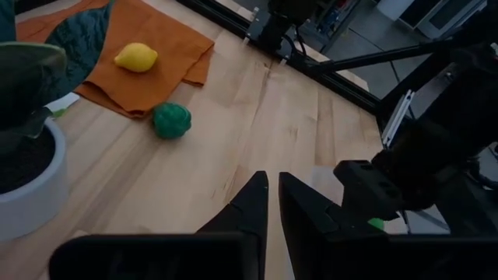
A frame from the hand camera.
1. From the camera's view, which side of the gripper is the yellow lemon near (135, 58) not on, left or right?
Right.
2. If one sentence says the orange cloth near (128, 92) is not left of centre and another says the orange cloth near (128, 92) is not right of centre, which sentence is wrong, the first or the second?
The first.
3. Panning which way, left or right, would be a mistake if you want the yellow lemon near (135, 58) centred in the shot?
Right.
